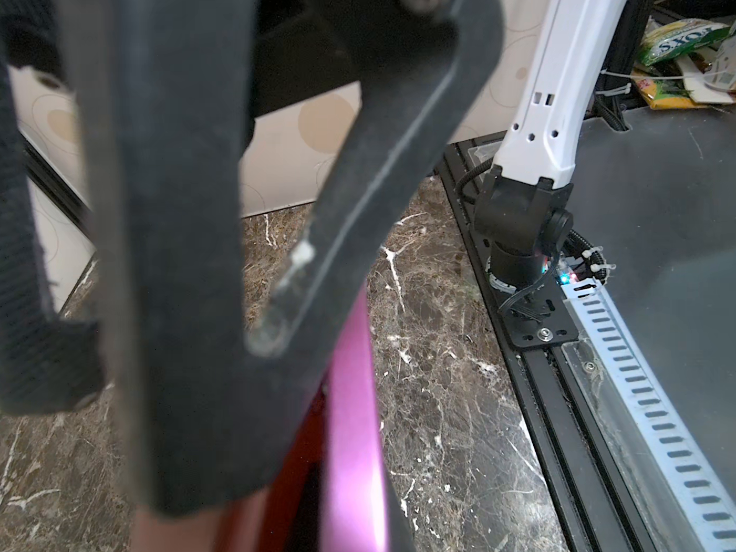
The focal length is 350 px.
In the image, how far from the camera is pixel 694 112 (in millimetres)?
594

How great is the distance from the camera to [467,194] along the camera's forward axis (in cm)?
58.3

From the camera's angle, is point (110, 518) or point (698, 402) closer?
point (698, 402)

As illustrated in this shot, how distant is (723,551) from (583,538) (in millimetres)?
91

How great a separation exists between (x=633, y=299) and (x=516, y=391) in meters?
0.172

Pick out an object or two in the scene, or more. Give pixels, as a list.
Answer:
- phone (351, 455)

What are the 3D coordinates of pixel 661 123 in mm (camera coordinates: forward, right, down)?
(595, 465, -228)

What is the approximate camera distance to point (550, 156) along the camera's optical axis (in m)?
0.325

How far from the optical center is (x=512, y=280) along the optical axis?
43.0cm

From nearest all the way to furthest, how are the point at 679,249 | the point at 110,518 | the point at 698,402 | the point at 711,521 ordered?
the point at 711,521 → the point at 698,402 → the point at 110,518 → the point at 679,249

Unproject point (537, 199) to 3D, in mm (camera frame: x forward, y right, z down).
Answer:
(339, 155, -66)

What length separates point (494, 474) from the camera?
33.9 centimetres

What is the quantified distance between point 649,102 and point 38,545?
40.23 inches

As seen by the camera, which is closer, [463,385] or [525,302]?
[463,385]

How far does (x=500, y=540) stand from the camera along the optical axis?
30.8cm

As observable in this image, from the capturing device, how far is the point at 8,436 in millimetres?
462

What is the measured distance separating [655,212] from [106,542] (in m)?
0.751

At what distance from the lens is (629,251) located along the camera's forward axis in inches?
18.11
